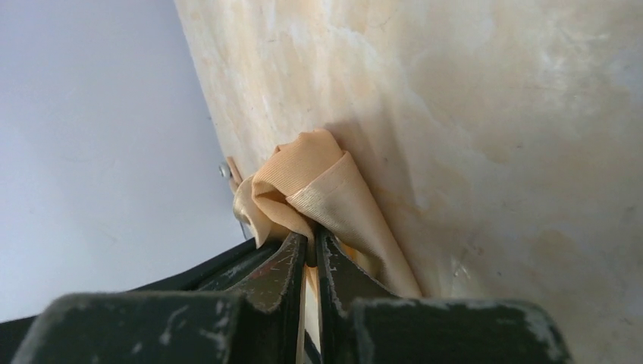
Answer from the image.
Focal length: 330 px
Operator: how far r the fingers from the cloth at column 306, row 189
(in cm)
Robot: 3.2
